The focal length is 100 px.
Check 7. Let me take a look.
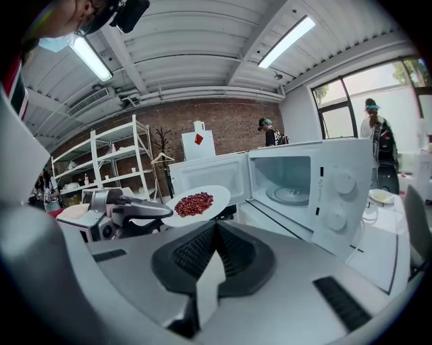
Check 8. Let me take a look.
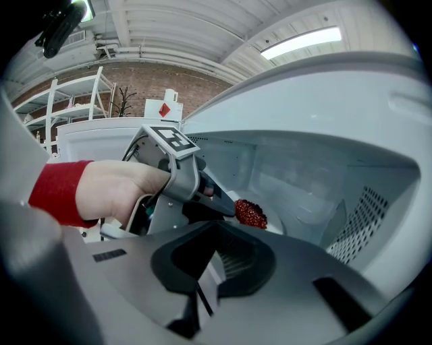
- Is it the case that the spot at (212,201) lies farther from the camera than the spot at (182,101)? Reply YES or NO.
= NO
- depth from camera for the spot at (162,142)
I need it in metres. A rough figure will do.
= 0.1
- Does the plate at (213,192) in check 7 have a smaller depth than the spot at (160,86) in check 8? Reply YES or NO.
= YES
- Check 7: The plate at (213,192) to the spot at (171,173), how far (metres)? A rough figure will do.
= 0.2
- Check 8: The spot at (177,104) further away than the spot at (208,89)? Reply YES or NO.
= NO
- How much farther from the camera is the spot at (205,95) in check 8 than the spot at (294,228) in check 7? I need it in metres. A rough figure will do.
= 1.5
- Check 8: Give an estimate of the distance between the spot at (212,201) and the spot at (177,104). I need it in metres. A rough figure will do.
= 1.5
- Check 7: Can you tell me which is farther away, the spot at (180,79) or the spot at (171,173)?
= spot at (180,79)
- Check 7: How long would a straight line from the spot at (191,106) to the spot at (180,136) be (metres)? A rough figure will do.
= 0.7
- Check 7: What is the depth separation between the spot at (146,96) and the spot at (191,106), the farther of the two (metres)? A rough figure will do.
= 0.6
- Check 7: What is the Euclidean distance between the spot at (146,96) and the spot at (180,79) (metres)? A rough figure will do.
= 0.7
